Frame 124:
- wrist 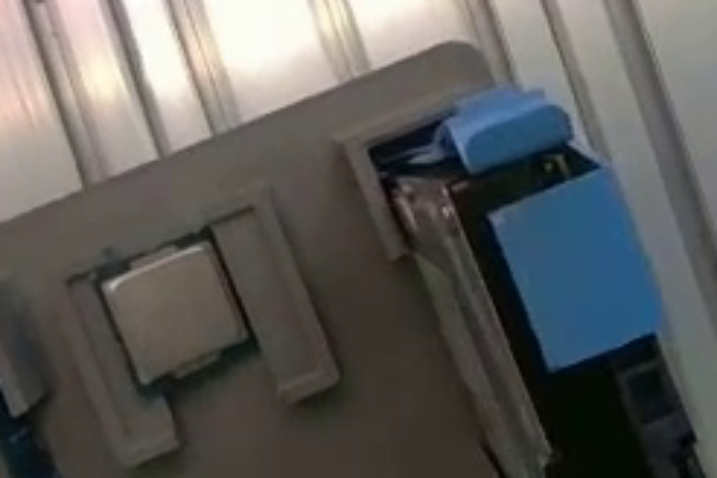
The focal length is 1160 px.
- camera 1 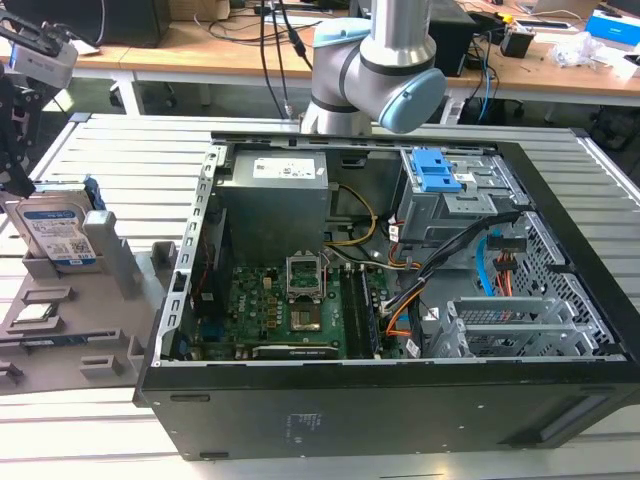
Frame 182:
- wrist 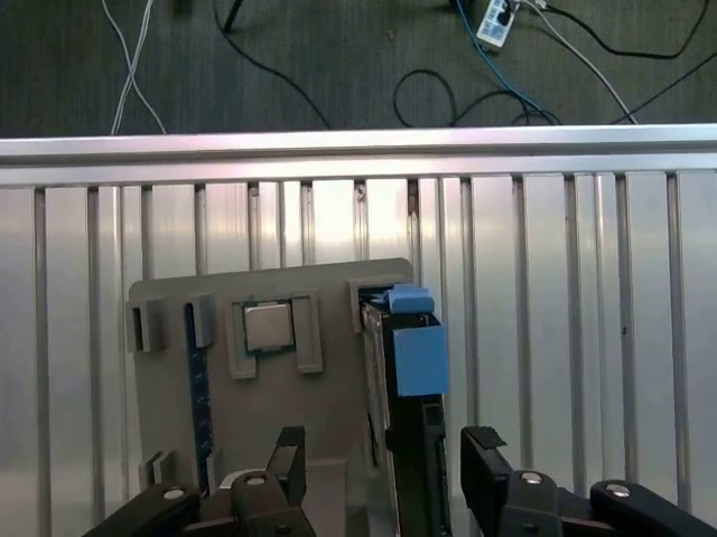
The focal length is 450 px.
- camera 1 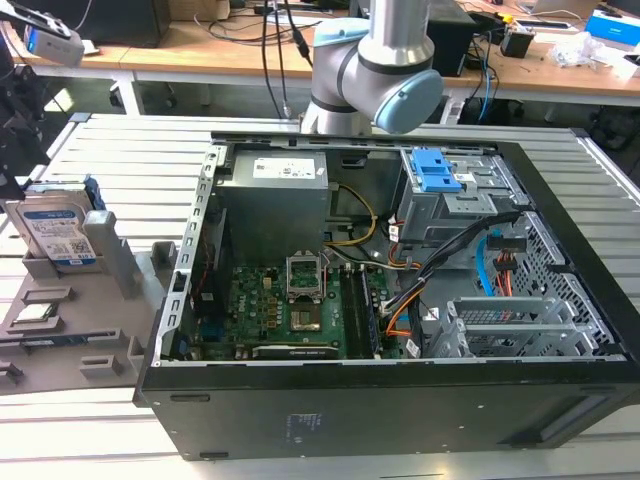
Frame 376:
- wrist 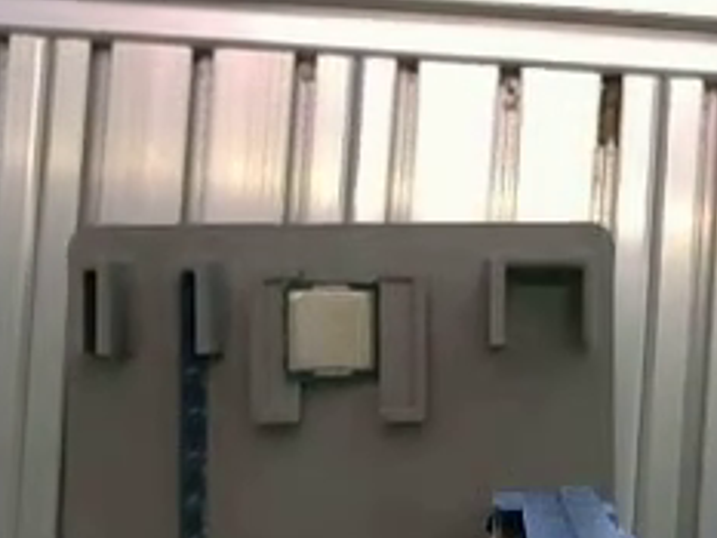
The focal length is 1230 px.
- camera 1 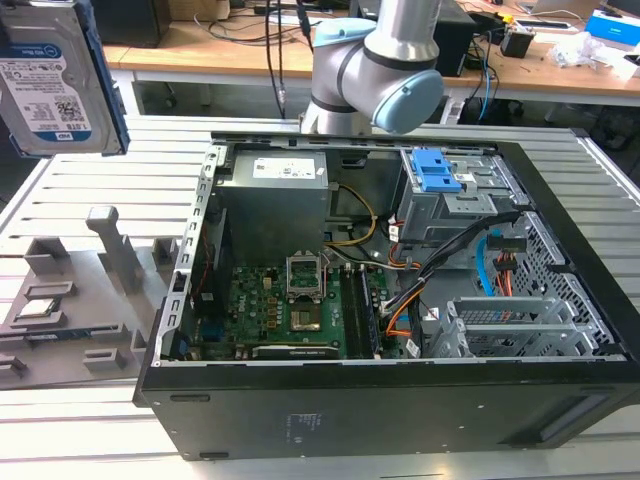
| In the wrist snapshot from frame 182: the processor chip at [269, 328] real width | 3.1 cm |
